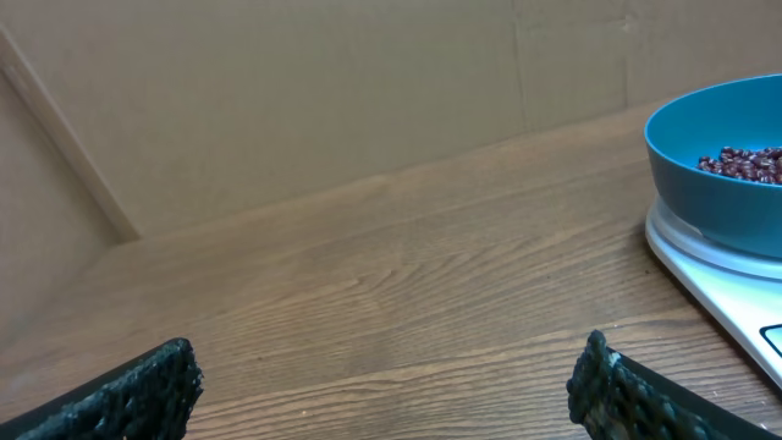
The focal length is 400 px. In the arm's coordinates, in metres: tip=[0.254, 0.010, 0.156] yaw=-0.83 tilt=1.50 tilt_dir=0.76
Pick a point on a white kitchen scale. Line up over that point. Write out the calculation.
White kitchen scale: pixel (731, 279)
Where the gripper would land: below the picture
Error right in the picture ≈ 0.191 m
Error up in the picture ≈ 0.139 m
Picture right, in the arm's axes = (cos(yaw), sin(yaw)) = (cos(-0.83), sin(-0.83)) = (0.675, -0.738)
Picture up, in the arm's axes = (-sin(yaw), cos(yaw)) = (0.738, 0.675)
Move = error right × picture right + error up × picture up = 0.191 × (0.675, -0.738) + 0.139 × (0.738, 0.675) = (0.232, -0.047) m
Goal = tip + move = (0.254, 0.010) + (0.232, -0.047) = (0.486, -0.037) m
Length of the move = √(0.232² + (-0.047)²) = 0.237 m
Lined up before the move (within 0.02 m)? 0.237 ≥ 0.02, so no
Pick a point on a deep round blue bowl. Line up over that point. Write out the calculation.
Deep round blue bowl: pixel (728, 114)
Where the gripper would land: below the picture
Error right in the picture ≈ 0.258 m
Error up in the picture ≈ 0.252 m
Picture right, in the arm's axes = (cos(yaw), sin(yaw)) = (cos(-0.83), sin(-0.83)) = (0.675, -0.738)
Picture up, in the arm's axes = (-sin(yaw), cos(yaw)) = (0.738, 0.675)
Move = error right × picture right + error up × picture up = 0.258 × (0.675, -0.738) + 0.252 × (0.738, 0.675) = (0.360, -0.020) m
Goal = tip + move = (0.254, 0.010) + (0.360, -0.020) = (0.614, -0.010) m
Length of the move = √(0.360² + (-0.020)²) = 0.361 m
Lined up before the move (within 0.02 m)? 0.361 ≥ 0.02, so no
